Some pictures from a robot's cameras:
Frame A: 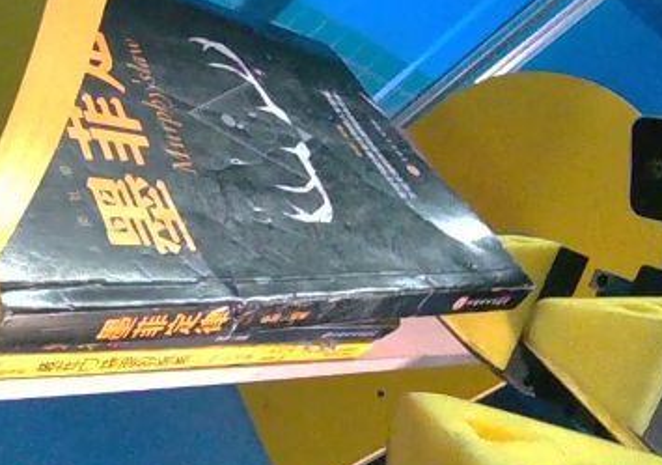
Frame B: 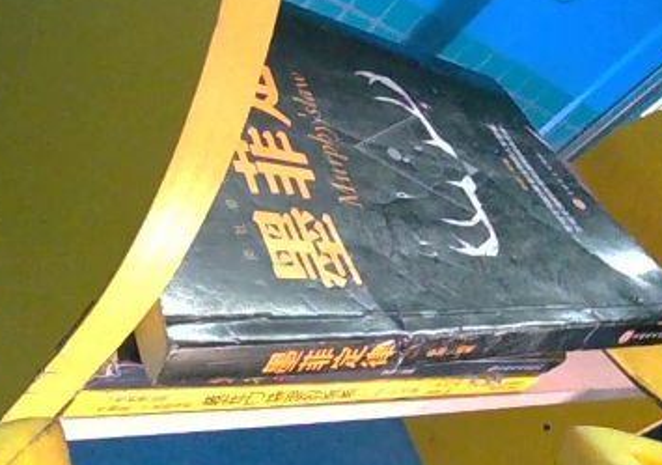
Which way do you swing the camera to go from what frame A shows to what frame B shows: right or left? left
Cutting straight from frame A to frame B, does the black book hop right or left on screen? right
